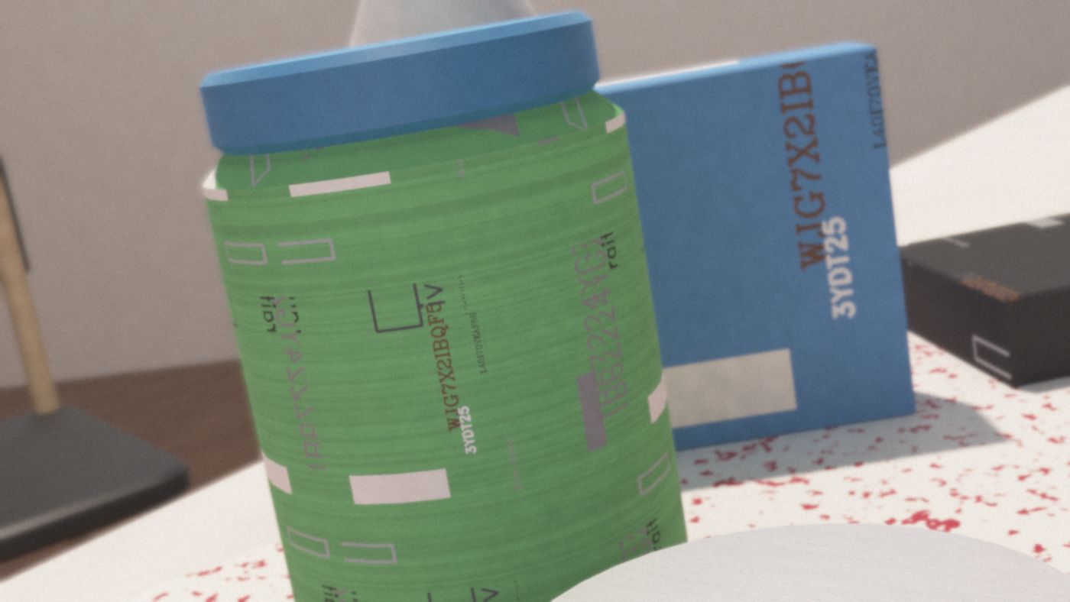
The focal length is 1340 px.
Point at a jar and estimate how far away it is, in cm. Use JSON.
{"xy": [444, 314], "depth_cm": 22.7}
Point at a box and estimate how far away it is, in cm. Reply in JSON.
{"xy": [770, 243], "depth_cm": 33.2}
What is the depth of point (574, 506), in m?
0.239
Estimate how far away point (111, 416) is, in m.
3.362
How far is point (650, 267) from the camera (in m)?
0.334
